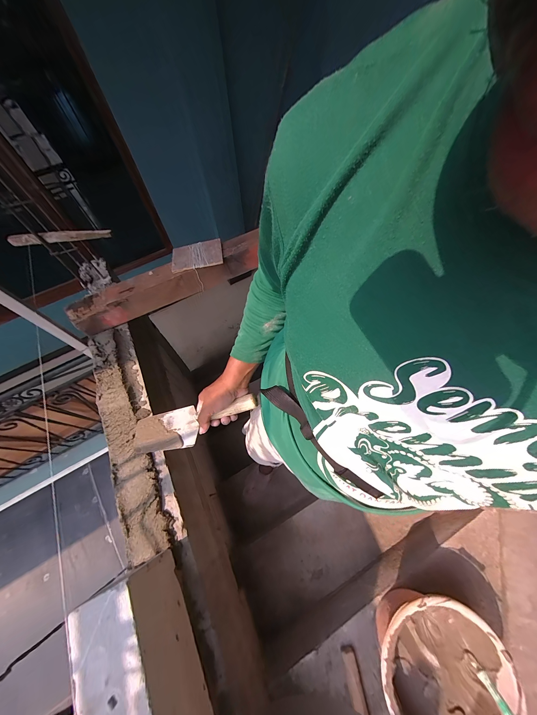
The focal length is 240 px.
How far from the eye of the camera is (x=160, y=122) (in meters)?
0.442

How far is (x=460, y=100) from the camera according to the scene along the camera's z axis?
4.45 inches

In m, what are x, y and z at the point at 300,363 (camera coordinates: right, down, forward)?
(0.031, 0.006, 0.234)

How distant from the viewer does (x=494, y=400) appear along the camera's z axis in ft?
0.499

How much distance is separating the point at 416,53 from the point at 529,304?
0.467 feet

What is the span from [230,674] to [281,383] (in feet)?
2.299

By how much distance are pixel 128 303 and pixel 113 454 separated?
49.0cm

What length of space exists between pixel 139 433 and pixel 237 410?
0.243m

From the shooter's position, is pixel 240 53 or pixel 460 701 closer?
pixel 240 53

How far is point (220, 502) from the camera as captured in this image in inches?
43.03

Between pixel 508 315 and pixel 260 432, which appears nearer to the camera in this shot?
pixel 508 315

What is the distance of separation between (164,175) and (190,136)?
112 mm

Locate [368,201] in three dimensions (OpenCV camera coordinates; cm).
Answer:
(6.2, -9.8, 15.1)

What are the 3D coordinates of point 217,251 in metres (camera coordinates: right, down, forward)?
(-0.183, -0.376, 0.861)

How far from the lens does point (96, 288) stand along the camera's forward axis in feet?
3.298

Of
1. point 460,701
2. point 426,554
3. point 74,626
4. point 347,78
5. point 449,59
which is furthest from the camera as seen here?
point 426,554

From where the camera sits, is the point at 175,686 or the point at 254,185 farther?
the point at 254,185

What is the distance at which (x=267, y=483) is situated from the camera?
1204mm

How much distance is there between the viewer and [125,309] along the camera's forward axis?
0.853m

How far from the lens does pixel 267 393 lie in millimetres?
341

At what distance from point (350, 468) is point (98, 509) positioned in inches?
103.28

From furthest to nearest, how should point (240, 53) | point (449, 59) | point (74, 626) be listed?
point (240, 53) → point (74, 626) → point (449, 59)

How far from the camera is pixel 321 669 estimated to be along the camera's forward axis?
657 millimetres
